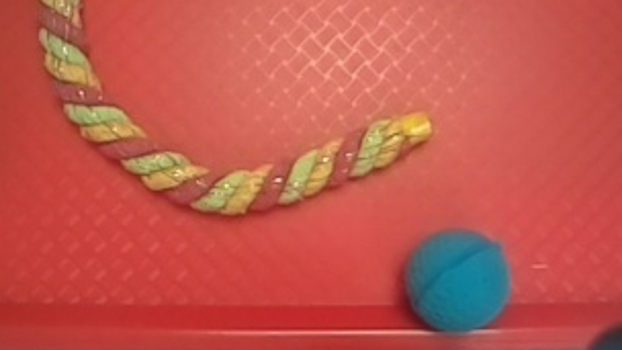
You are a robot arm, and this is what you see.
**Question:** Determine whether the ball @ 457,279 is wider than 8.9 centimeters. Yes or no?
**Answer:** no

